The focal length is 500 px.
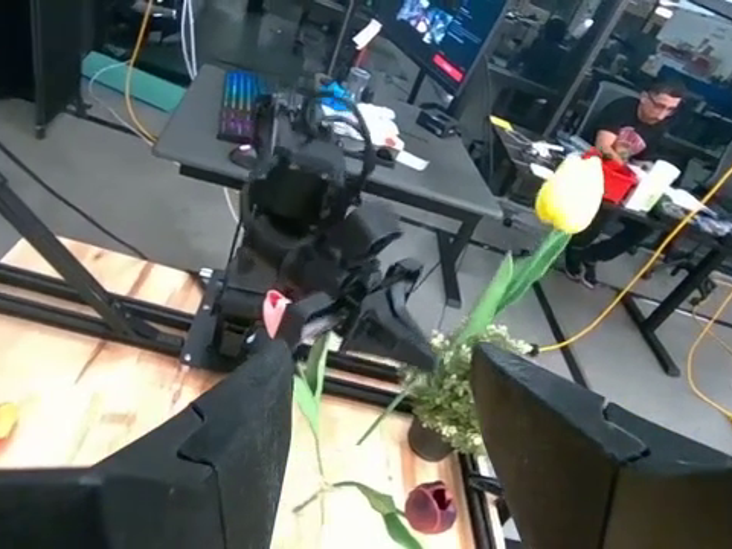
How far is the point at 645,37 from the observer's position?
3.102 m

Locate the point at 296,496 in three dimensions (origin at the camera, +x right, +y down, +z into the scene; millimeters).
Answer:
(-85, 270, 595)

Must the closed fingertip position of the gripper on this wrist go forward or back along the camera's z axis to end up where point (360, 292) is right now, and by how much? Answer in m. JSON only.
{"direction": "forward", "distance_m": 0.297}

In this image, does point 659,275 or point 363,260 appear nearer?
point 363,260

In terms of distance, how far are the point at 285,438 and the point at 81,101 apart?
3.397m

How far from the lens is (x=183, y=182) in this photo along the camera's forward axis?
262.5 centimetres

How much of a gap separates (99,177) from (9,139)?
1.571 feet

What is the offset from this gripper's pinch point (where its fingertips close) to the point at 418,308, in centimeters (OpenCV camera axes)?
(25.0, 15.0, 233.4)

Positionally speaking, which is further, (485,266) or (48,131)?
(485,266)

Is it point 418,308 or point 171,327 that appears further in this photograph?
point 418,308

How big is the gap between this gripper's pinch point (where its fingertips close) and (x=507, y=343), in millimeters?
540

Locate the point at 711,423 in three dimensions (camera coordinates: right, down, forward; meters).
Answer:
(1.738, 0.750, 2.552)

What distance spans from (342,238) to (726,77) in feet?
12.579

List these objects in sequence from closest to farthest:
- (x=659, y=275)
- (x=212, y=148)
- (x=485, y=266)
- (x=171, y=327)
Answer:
(x=171, y=327) < (x=212, y=148) < (x=485, y=266) < (x=659, y=275)

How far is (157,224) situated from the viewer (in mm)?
2265

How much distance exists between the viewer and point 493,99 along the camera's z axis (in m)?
3.195

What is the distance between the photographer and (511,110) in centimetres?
326.9

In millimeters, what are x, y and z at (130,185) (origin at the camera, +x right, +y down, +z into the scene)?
(-1181, -447, 2418)

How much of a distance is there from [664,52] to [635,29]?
24.9 cm

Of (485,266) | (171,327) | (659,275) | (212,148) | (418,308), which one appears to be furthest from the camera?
(659,275)

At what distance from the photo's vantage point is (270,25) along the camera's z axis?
336.0 centimetres

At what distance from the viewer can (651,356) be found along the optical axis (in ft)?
9.415

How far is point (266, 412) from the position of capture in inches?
3.11

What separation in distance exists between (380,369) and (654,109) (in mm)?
2777

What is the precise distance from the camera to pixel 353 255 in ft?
1.317

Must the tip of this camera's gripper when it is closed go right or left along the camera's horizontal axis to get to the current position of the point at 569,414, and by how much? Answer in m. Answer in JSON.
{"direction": "right", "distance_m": 0.024}

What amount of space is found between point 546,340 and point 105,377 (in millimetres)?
2390
